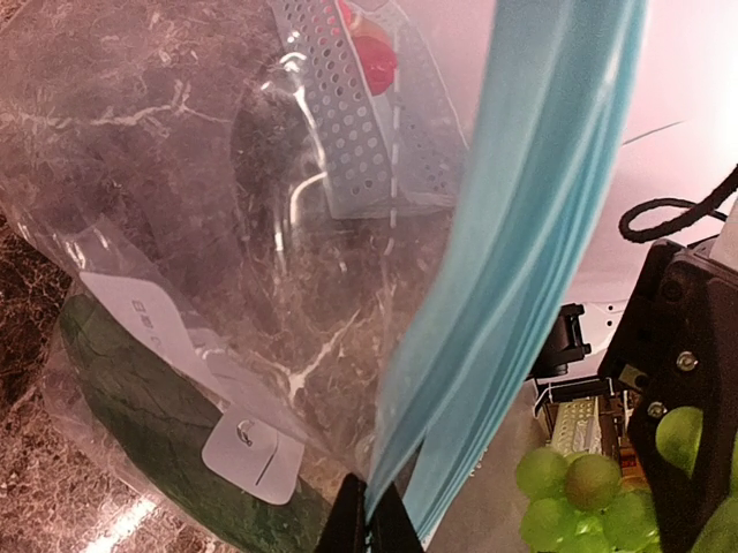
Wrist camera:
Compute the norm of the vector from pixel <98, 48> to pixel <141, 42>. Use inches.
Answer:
1.5 inches.
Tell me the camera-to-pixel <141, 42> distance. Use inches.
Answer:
9.0 inches.
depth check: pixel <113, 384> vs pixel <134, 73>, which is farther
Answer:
Pixel <134, 73>.
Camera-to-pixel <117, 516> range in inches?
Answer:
6.1 inches.
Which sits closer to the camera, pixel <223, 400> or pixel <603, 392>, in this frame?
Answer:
Pixel <223, 400>.
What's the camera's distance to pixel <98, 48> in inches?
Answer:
7.9 inches.
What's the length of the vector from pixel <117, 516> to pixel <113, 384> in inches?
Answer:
2.9 inches.
